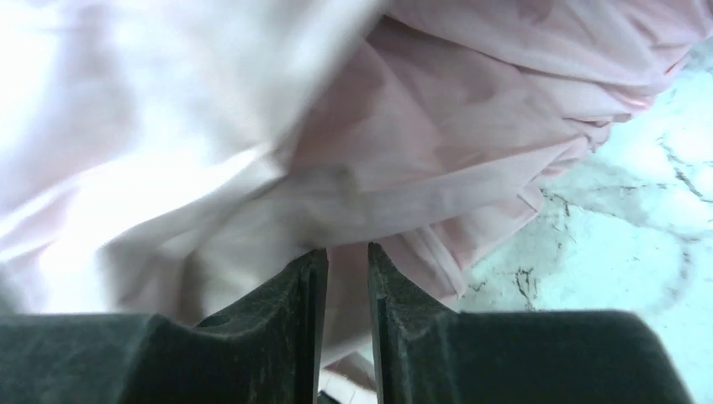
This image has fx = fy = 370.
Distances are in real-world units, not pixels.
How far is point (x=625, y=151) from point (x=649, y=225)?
Roughly 3.0 cm.

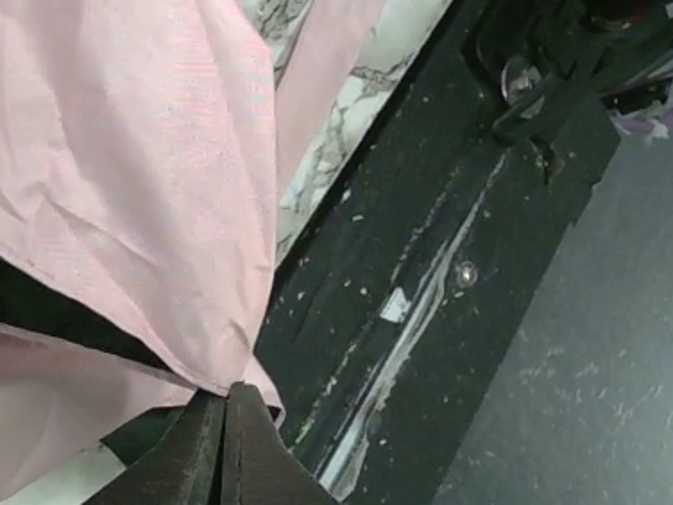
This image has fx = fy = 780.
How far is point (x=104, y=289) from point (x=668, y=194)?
Roughly 43.0 cm.

